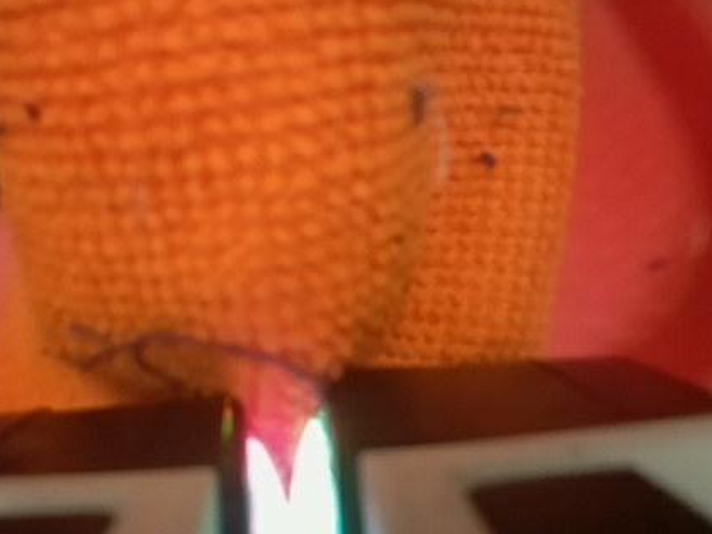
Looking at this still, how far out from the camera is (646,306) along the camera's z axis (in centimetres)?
13.3

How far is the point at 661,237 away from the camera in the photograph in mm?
135

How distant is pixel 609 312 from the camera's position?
130 mm

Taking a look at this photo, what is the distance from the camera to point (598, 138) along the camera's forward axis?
0.131 meters

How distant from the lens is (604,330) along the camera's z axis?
0.130 metres

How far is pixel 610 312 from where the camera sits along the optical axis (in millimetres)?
130

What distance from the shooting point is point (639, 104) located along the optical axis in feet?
0.443

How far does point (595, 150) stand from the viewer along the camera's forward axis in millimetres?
131

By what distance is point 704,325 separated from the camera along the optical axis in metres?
0.129
